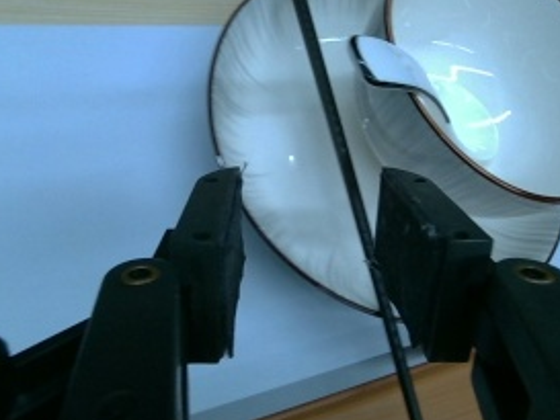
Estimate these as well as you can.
[request] What's the distance to pixel x=261, y=345 from the camera position?
[reply] about 18.1 centimetres
[request] Given pixel x=13, y=144 and pixel x=489, y=349, return the one farther from the camera.
[reply] pixel x=13, y=144
[request] does pixel x=501, y=302 sit further than 16 centimetres away from the lens
[reply] nope
[request] What is the distance between the camera and pixel x=238, y=113?
[reply] about 19.6 centimetres
[request] Quick one: depth of pixel x=60, y=17?
[reply] about 21.8 centimetres
[request] how far away is pixel x=520, y=226 from the camera in this shot
[reply] about 21.3 centimetres
